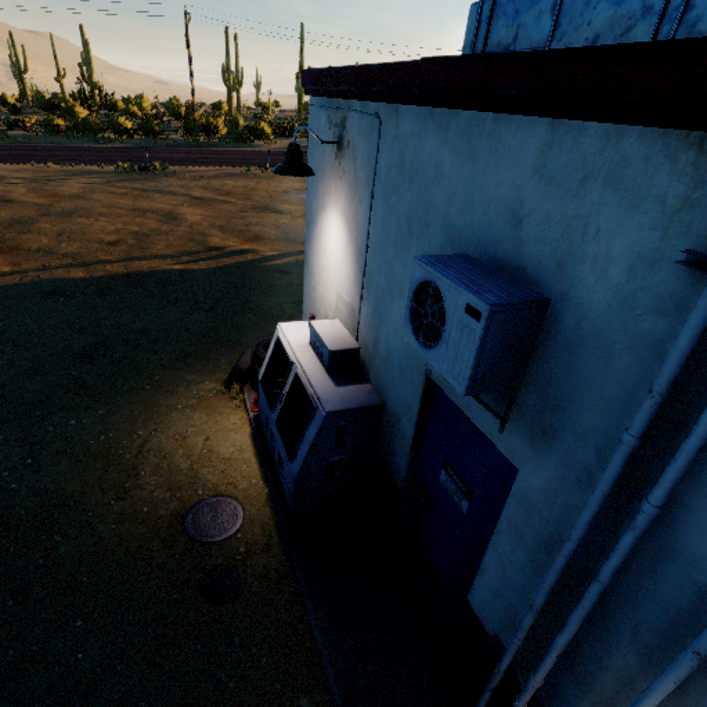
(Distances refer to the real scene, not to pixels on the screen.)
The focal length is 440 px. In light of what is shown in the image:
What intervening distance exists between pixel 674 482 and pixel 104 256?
14190 millimetres

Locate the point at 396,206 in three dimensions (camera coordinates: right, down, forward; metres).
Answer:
(0.35, -1.22, 3.85)

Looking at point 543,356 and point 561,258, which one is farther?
point 543,356

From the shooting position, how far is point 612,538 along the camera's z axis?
213 cm

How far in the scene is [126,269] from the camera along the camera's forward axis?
39.1 feet

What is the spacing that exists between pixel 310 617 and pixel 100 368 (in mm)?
5974

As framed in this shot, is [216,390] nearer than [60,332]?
Yes

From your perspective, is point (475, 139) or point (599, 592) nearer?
point (599, 592)

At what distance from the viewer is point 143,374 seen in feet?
24.7

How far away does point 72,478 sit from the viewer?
535 centimetres

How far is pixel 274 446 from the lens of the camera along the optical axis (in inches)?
213

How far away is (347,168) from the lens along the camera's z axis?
187 inches

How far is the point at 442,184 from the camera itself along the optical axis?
10.5 ft

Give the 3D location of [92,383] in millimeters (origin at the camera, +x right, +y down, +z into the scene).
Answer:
(-4430, 527, 7264)

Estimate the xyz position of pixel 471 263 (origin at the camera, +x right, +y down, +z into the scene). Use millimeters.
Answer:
(701, -530, 2753)

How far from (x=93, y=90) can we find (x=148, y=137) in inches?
1092

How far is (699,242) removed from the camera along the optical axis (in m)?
1.72

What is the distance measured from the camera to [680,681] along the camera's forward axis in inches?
69.0

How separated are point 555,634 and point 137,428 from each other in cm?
570

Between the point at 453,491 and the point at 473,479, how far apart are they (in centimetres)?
34

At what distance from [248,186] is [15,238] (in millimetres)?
11402

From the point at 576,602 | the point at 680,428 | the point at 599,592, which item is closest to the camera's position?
the point at 680,428

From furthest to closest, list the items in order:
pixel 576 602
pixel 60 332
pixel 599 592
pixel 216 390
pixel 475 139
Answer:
pixel 60 332
pixel 216 390
pixel 475 139
pixel 576 602
pixel 599 592
